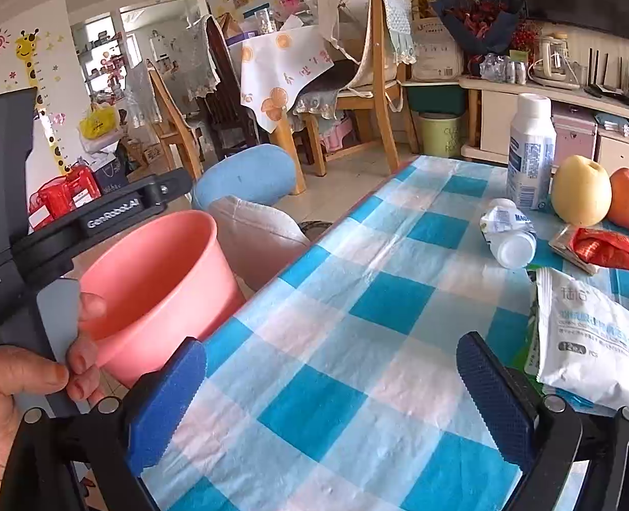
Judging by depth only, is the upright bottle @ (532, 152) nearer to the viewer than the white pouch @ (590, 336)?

No

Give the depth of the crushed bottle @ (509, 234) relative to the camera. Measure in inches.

9.4 inches

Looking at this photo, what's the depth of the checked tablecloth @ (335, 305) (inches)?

10.4 inches

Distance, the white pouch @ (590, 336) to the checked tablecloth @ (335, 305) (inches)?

7.9 inches

